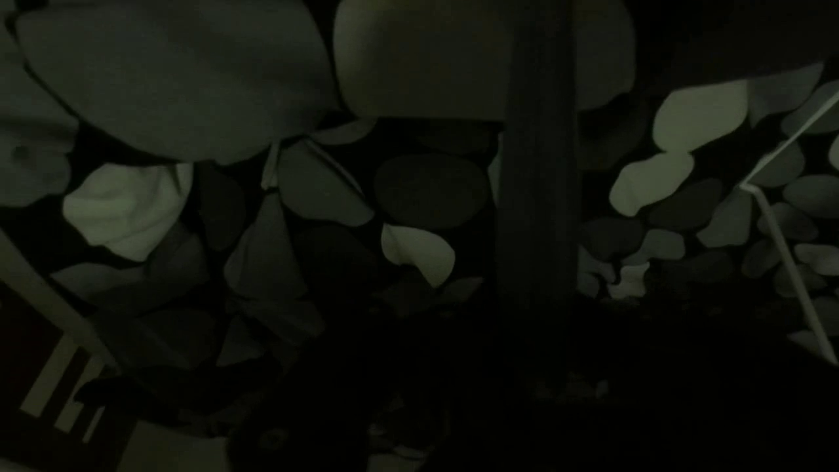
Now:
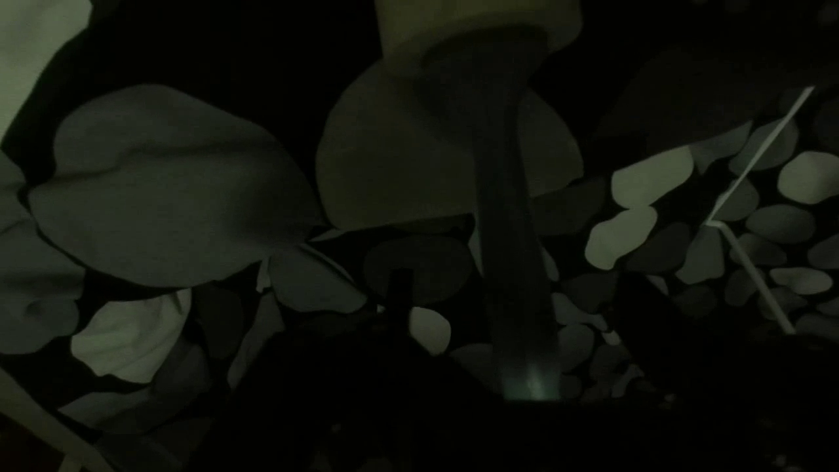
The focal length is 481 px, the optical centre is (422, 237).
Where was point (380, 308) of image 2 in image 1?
[386, 226]
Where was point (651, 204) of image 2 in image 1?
[691, 151]
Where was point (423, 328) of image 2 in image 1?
[427, 254]
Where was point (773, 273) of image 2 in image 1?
[798, 248]
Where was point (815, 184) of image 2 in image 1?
out of view
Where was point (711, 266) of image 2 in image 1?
[735, 232]
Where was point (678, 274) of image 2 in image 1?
[699, 235]
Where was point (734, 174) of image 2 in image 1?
[784, 135]
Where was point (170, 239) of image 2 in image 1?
[171, 100]
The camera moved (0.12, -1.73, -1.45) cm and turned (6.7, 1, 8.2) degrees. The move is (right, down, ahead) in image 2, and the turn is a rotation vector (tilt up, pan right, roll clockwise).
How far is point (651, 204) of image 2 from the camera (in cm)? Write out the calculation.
In image 1: (691, 151)
Lens distortion: small
With the camera's turn undone = (691, 151) rotated by (-6.7, -1, -8.2) degrees = (665, 173)
Parallax in y = 173 − 204 = -31 px
Pixels from centre = 173 − 237 = -64 px
Depth = (focal length × move down − pixels from centre × move ahead) ÷ parallax = (481 × (-1.73) − (-64) × (-1.45)) ÷ (-31) = (-832.13 − 92.8) ÷ (-31) = -924.93 ÷ (-31) = 29.8 cm
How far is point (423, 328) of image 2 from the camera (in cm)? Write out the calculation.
In image 1: (427, 254)
Lens distortion: small
With the camera's turn undone = (427, 254) rotated by (-6.7, -1, -8.2) degrees = (425, 310)
Parallax in y = 310 − 328 = -18 px
Pixels from centre = 310 − 237 = 73 px
Depth = (focal length × move down − pixels from centre × move ahead) ÷ parallax = (481 × (-1.73) − 73 × (-1.45)) ÷ (-18) = (-832.13 − (-105.85)) ÷ (-18) = -726.28 ÷ (-18) = 40.3 cm
